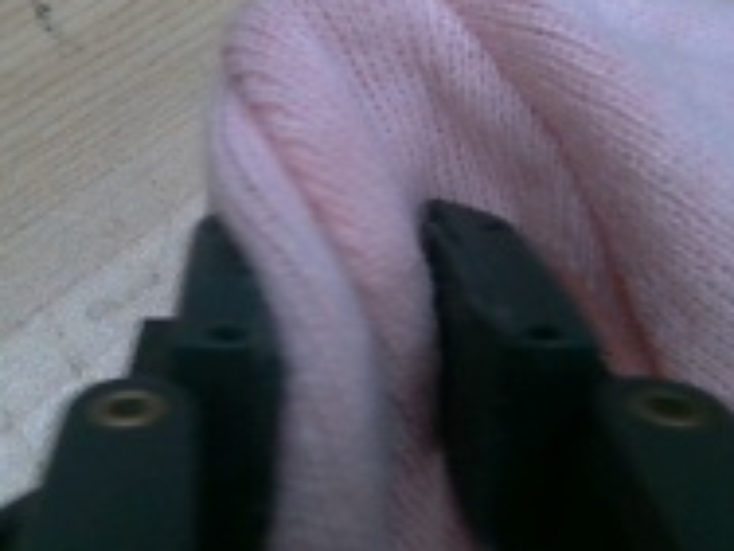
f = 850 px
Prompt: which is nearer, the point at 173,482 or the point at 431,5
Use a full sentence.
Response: Weighing the point at 173,482 against the point at 431,5 for camera distance, the nearer is the point at 173,482.

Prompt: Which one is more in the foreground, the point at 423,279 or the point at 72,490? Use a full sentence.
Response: Weighing the point at 423,279 against the point at 72,490 for camera distance, the nearer is the point at 72,490.

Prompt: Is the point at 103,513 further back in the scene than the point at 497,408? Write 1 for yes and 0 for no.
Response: 0

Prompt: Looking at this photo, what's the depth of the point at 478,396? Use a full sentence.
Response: The distance between the lens and the point at 478,396 is 8.5 centimetres.

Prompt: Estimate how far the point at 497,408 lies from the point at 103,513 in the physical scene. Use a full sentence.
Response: In the real scene, the point at 103,513 and the point at 497,408 are separated by 3.8 centimetres, point to point.

